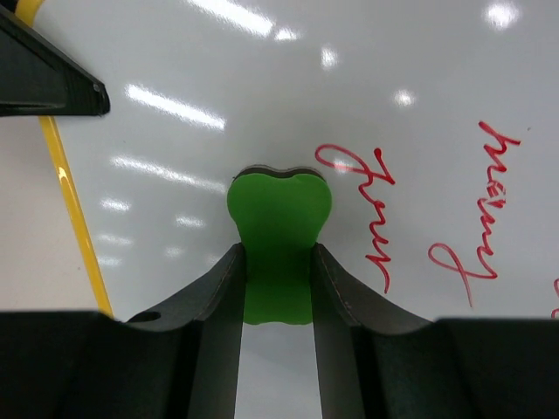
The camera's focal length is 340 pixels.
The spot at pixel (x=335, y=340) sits 9 cm from the camera.
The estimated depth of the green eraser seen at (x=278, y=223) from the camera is 13 cm.
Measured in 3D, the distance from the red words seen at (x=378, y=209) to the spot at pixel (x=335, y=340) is 8 cm.
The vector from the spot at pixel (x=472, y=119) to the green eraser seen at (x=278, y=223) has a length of 9 cm.
